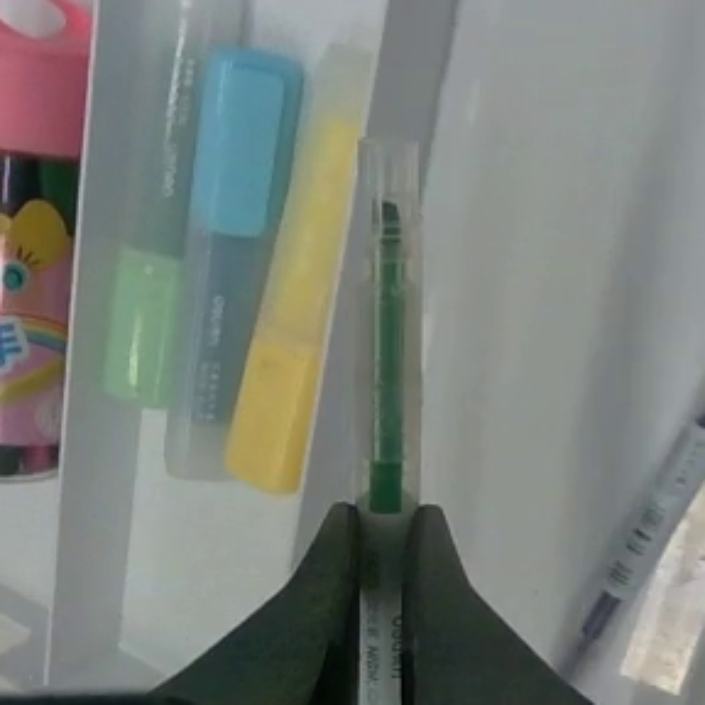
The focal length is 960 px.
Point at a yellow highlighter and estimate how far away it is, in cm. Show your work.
Position in the image: (270, 427)
Endpoints: (259, 485), (347, 48)
Span in pixels = sqrt((347 - 259)^2 + (485 - 48)^2) = 446 px
Actual span ≈ 11.6 cm
Distance = focal length * actual span / span in pixels = 960 * 11.6 / 446 = 25.0 cm
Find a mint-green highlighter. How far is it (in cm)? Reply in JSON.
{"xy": [194, 15], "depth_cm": 24.6}
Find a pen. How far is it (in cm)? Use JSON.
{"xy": [696, 451], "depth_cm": 22.0}
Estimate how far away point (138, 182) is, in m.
0.256
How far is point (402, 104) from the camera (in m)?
0.223
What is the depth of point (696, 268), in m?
0.214
